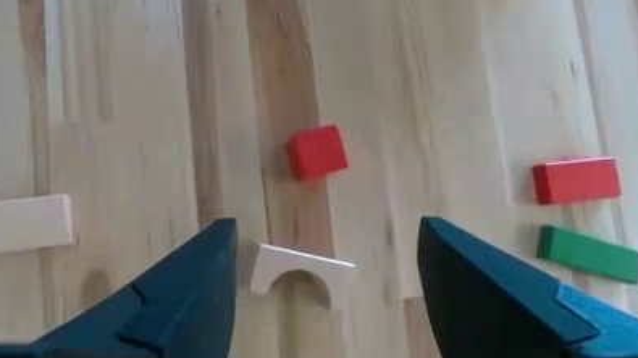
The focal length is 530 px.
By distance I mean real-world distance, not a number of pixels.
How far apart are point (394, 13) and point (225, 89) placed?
0.140m

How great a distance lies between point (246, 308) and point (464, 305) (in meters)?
0.268

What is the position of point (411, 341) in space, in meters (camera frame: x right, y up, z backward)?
(0.061, -0.109, -0.365)

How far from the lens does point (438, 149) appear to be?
0.384 metres

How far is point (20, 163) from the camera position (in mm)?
311

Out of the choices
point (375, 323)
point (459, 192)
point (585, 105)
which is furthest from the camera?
point (585, 105)

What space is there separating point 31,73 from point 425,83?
0.883 feet

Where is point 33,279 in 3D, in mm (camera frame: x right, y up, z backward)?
(-172, -61, -307)

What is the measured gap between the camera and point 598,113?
422 mm

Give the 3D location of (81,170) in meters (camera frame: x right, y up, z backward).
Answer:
(-0.149, 0.006, -0.320)

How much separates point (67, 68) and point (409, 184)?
0.797 feet

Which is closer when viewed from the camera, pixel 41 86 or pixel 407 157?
pixel 41 86

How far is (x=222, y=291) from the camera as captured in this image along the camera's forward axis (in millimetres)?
87

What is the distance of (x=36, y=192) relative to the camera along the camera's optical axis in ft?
1.022

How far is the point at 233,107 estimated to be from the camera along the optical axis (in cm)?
34.9

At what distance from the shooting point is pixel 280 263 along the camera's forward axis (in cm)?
31.7

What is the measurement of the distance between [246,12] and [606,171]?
28.9cm

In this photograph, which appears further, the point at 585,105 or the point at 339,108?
the point at 585,105

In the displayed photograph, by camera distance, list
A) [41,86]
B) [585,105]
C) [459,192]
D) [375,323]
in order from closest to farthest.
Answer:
1. [41,86]
2. [375,323]
3. [459,192]
4. [585,105]

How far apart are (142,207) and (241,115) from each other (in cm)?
8.8

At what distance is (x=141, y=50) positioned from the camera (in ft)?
1.102

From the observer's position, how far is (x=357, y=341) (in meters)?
0.355
